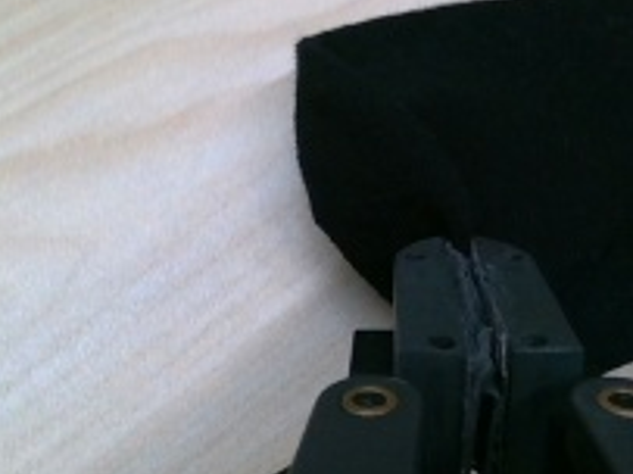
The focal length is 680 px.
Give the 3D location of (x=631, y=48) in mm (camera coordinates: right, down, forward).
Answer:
(61, -36, 125)

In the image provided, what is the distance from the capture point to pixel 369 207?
0.341ft

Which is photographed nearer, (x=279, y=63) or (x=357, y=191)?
(x=357, y=191)

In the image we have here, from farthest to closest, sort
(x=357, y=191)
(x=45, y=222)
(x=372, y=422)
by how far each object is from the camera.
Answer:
(x=45, y=222), (x=357, y=191), (x=372, y=422)

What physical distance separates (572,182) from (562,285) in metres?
0.019

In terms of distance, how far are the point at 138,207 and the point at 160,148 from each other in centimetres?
1.3

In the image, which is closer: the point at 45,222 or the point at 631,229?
the point at 631,229

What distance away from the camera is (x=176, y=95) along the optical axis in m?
0.138

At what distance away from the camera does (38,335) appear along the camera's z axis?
0.122 m

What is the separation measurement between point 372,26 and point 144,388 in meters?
0.078

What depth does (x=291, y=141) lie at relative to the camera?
0.131 meters

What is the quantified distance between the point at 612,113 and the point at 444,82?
31mm

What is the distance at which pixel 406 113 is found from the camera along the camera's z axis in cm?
10.6

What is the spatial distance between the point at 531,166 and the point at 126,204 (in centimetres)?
7.4

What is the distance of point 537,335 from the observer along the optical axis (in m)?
0.074

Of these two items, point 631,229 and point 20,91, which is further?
point 20,91

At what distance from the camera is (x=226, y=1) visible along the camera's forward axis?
0.147 metres

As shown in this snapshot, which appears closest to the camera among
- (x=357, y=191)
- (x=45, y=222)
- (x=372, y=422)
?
(x=372, y=422)

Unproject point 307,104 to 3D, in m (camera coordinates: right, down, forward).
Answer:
(-0.001, -0.022, 0.115)

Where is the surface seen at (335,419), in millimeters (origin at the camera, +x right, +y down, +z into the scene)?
(2, 18, 66)

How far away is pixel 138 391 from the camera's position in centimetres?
11.7

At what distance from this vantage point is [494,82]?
0.121 m

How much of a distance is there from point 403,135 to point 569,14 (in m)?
0.054
